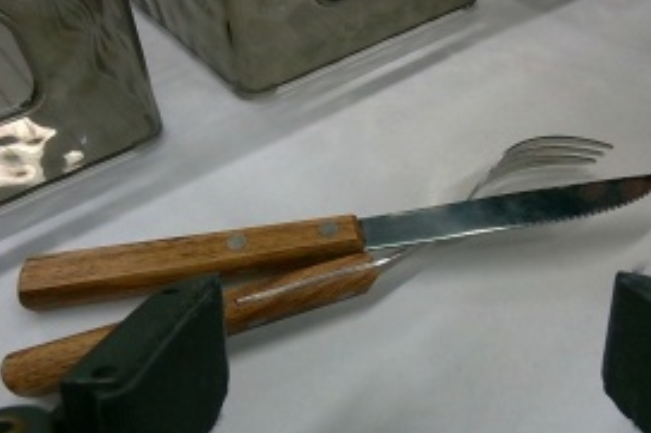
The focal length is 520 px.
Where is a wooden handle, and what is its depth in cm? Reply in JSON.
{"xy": [84, 276], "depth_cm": 14.6}
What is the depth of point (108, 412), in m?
0.06
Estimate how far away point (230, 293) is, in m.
0.14
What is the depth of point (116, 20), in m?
0.15
